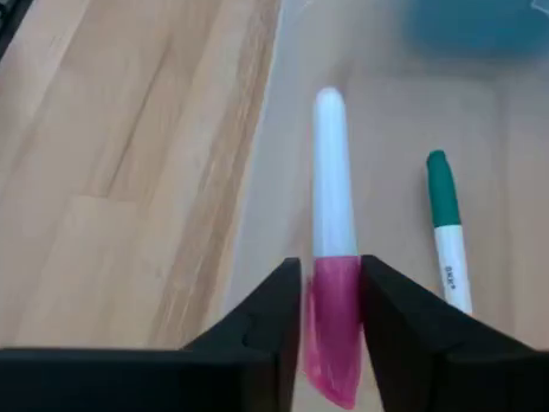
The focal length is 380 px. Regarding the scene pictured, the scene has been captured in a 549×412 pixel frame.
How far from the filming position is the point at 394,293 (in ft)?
0.262

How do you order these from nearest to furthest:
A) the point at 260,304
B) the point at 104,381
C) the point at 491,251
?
the point at 104,381
the point at 260,304
the point at 491,251

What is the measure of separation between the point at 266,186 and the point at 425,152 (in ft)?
0.281

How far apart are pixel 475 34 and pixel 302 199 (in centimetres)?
14.0

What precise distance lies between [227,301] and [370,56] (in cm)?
16.0

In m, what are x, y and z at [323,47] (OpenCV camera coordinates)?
(0.030, -0.096, 0.231)

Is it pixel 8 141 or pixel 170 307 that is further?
pixel 8 141

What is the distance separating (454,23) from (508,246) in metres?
0.134

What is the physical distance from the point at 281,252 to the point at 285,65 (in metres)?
0.114

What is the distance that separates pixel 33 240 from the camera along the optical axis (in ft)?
0.696

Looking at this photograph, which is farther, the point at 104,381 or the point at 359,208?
the point at 359,208

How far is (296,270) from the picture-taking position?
9.4cm

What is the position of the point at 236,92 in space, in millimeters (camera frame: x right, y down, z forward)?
(-23, -67, 228)

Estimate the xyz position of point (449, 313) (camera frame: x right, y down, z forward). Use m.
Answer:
(0.032, 0.020, 0.070)

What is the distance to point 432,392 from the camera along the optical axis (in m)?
0.061

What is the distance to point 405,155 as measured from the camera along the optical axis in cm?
20.0

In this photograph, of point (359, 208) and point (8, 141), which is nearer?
point (359, 208)

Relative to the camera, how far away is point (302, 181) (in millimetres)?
203

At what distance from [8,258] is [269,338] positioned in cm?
20.5

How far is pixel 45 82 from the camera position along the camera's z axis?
9.85 inches

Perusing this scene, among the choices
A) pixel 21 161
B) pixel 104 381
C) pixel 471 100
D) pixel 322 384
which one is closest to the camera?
pixel 104 381

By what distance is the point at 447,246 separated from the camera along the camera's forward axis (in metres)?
0.171

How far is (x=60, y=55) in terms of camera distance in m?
0.257
